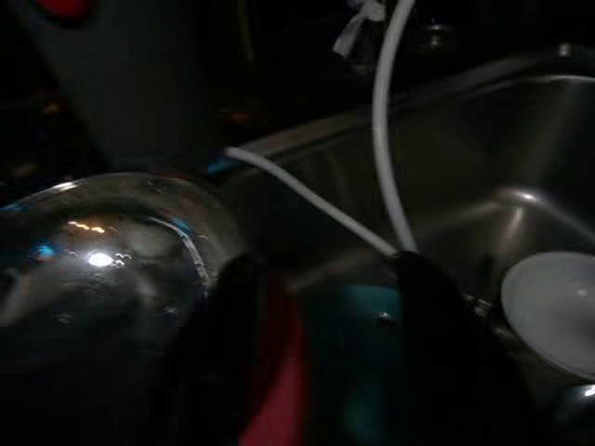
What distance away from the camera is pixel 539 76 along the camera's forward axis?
0.451m

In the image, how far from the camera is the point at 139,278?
176mm

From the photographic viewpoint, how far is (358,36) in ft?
1.299

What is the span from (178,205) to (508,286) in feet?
1.278

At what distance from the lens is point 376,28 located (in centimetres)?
38.5

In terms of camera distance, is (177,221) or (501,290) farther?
(501,290)

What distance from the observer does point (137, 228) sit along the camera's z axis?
0.588 feet

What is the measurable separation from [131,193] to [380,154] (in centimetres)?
19.8

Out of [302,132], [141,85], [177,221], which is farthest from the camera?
[302,132]

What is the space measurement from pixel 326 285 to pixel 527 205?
0.299m

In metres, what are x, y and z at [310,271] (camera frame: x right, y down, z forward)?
(0.013, 0.064, 0.472)

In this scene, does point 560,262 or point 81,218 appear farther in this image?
point 560,262

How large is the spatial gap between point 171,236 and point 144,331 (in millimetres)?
44

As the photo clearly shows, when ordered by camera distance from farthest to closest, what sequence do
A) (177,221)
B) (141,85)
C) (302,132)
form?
1. (302,132)
2. (141,85)
3. (177,221)

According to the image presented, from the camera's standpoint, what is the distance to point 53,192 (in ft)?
0.576

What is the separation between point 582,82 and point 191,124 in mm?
448

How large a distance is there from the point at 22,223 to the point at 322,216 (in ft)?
0.991

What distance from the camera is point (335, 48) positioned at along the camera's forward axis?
0.399m

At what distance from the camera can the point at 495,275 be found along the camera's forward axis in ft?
1.505

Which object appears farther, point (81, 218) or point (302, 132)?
point (302, 132)

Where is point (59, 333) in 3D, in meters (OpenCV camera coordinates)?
(-0.106, 0.050, 0.165)

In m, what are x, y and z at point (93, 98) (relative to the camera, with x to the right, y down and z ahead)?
(-0.143, -0.085, 0.260)

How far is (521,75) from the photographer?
0.450 meters
